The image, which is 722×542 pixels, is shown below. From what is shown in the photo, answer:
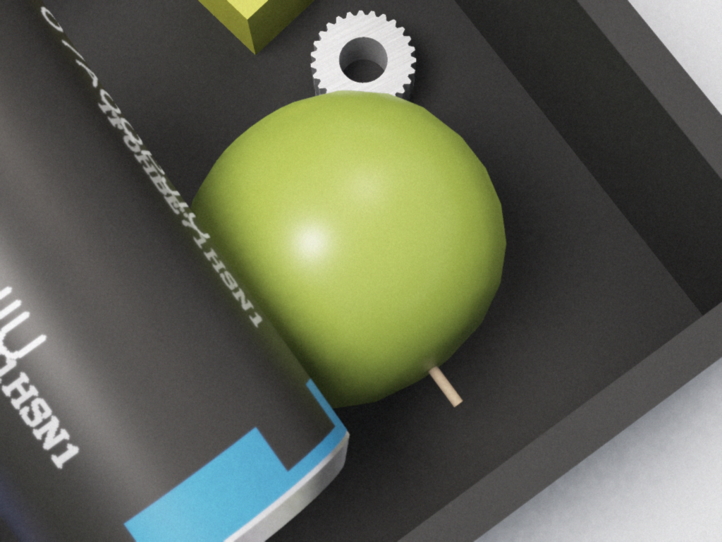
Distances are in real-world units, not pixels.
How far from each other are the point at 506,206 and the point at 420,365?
0.245ft

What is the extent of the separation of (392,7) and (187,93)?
2.42 inches

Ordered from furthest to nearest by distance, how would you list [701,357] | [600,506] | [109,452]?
[600,506] → [701,357] → [109,452]

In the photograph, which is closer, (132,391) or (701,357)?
(132,391)

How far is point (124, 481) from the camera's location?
0.806 feet

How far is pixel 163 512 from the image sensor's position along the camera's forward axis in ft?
0.806

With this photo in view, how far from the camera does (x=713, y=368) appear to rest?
1.180 ft

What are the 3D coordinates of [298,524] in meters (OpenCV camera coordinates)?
(-0.016, 0.065, 0.349)

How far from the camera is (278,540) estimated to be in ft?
1.143

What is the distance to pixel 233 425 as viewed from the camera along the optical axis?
25.1 cm

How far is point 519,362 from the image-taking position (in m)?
0.357

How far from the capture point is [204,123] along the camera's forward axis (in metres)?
0.372

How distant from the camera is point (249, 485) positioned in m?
0.249

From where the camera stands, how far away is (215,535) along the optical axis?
24.6cm

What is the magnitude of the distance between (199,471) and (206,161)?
0.459 feet

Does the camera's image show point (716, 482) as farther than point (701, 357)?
Yes

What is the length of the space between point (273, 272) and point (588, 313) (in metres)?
0.105

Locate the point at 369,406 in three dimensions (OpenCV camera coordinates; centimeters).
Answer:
(0.2, 3.5, 35.5)

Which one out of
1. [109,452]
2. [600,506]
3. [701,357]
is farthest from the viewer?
[600,506]

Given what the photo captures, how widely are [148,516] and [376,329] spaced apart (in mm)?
70

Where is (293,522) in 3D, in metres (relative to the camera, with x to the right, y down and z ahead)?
(-0.017, 0.064, 0.349)

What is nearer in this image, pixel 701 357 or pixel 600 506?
pixel 701 357
